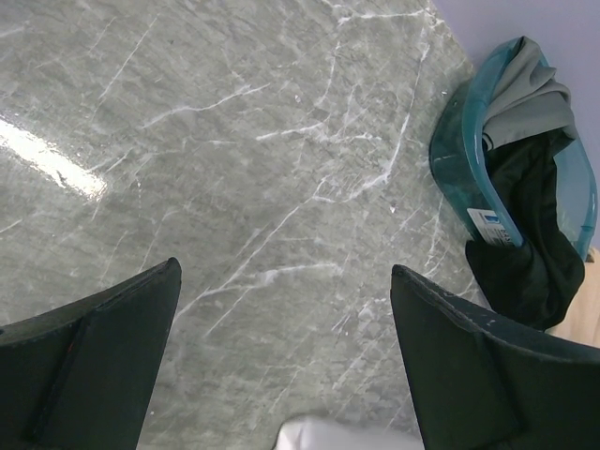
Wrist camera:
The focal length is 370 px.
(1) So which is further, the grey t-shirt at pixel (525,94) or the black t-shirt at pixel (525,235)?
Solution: the black t-shirt
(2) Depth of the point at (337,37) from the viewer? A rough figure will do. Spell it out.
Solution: forty centimetres
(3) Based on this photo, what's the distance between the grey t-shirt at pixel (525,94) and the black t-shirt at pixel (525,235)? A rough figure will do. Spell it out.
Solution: eighteen centimetres
